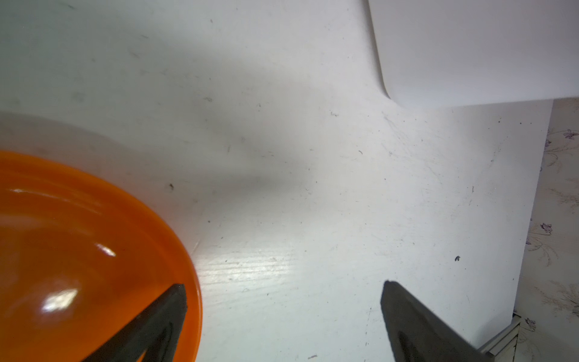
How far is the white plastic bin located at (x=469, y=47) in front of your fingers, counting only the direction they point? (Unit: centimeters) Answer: The white plastic bin located at (x=469, y=47) is 6.1 centimeters ahead.
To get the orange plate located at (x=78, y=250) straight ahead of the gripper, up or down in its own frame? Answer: To aim directly at the orange plate located at (x=78, y=250), the end effector must shift, in its own frame, up.
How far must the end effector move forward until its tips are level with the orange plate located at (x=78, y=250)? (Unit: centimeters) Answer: 0.5 centimeters along the approach axis.
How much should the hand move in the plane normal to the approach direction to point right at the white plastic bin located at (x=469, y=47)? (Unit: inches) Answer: To center the white plastic bin located at (x=469, y=47) on the tool axis, the gripper moves 3.9 inches right and 3.8 inches up.
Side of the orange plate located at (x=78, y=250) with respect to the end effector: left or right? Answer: left
